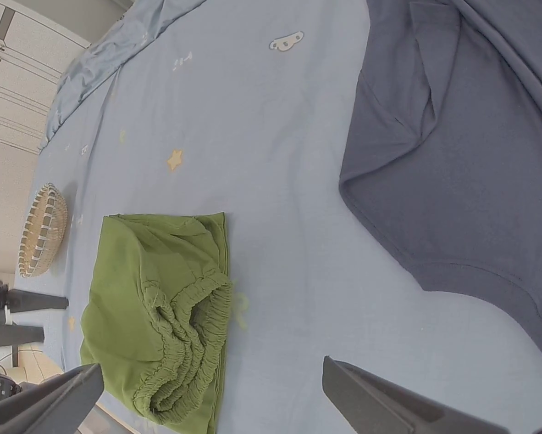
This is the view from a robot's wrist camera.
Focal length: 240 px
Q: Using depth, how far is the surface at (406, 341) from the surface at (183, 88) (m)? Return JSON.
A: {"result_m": 0.471}
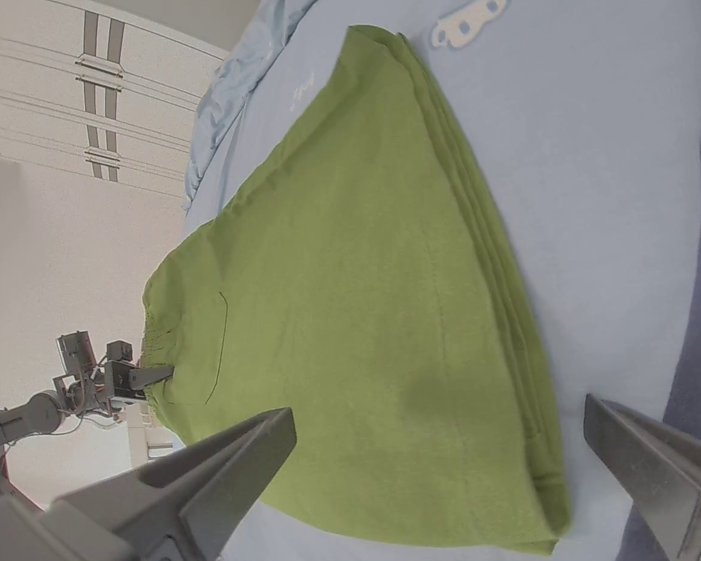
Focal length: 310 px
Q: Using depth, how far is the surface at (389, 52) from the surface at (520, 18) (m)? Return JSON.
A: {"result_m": 0.087}
